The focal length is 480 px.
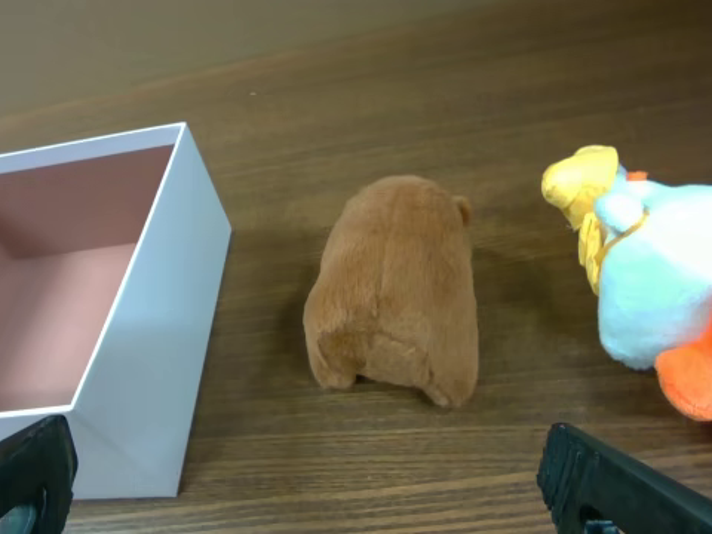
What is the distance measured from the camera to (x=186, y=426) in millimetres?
236

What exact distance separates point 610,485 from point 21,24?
677 mm

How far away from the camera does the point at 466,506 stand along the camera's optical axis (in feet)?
0.67

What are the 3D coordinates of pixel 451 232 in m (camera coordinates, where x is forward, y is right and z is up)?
(0.222, 0.043, 0.016)

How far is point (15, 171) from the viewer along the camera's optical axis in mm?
298

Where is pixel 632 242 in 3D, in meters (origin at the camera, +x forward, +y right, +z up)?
(0.190, 0.104, 0.009)

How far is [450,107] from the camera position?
1.374 ft

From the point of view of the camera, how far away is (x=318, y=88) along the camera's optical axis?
480 millimetres

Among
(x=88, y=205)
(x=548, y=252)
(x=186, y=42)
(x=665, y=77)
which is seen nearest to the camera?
(x=548, y=252)

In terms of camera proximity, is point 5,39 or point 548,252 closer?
point 548,252

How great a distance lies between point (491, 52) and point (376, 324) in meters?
0.38

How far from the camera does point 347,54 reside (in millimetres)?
524

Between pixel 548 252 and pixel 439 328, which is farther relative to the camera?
pixel 548 252

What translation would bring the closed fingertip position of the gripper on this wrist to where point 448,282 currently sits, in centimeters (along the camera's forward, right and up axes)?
(11.8, 4.8, 2.8)

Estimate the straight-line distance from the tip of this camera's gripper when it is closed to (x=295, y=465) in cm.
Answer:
14.4

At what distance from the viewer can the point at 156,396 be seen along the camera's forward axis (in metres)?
0.21

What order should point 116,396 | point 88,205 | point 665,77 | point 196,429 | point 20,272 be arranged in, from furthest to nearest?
point 665,77 → point 20,272 → point 88,205 → point 196,429 → point 116,396

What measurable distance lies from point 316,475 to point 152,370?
0.09 metres

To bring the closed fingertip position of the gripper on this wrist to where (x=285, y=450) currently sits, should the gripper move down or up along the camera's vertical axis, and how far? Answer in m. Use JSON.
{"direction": "down", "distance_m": 0.054}

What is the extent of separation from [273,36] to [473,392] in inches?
19.04

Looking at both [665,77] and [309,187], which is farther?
[665,77]

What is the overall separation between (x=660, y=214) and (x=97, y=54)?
23.54 inches

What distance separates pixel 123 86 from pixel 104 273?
342mm

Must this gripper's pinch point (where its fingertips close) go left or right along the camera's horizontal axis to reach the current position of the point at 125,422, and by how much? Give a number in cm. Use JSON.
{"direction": "left", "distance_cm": 8.1}

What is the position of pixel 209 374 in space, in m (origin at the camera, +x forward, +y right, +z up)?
(0.265, -0.082, -0.061)

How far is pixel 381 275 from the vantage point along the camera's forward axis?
20.4cm

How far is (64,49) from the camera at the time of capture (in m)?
0.53
